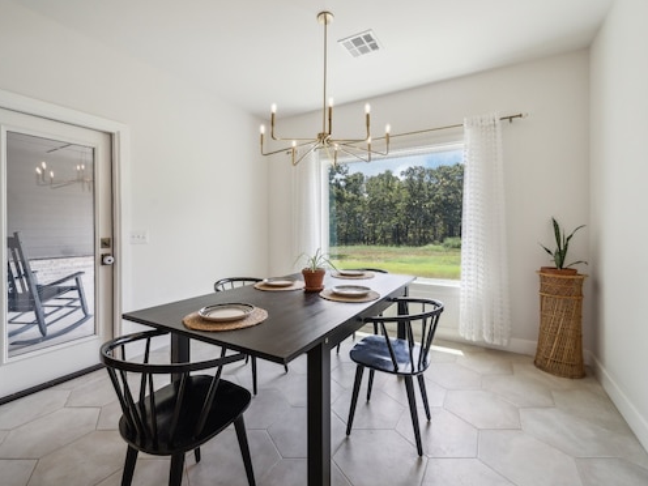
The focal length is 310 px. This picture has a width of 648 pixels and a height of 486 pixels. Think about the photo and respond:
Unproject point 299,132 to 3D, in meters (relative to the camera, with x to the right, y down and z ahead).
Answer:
(-0.32, -1.49, 4.12)

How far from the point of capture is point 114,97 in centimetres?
262

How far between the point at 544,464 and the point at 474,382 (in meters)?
0.82

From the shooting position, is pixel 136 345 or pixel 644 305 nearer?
pixel 644 305

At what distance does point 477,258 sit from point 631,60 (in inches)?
67.2

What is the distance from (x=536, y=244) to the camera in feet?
9.22

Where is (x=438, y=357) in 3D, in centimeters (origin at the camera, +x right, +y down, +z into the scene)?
(104, 103, 287)

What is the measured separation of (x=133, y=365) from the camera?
1023mm

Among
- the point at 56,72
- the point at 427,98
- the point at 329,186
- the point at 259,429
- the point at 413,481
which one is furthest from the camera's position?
the point at 329,186

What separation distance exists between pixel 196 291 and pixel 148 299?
535 mm

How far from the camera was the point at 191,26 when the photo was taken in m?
2.30

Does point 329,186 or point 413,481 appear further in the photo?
point 329,186

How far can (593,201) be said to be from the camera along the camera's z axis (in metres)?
2.52

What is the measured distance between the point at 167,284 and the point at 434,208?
9.51 feet

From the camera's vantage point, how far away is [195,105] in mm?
3278

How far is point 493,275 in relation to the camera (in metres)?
2.87

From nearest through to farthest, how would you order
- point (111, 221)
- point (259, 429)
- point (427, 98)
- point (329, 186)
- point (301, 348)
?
point (301, 348) < point (259, 429) < point (111, 221) < point (427, 98) < point (329, 186)

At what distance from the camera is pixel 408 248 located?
11.9ft

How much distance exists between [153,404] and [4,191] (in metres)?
2.10

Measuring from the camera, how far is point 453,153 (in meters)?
3.25

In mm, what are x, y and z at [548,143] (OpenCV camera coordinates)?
(1987, -893, 2719)

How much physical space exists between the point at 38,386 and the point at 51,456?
3.13 ft

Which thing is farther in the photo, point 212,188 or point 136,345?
point 212,188
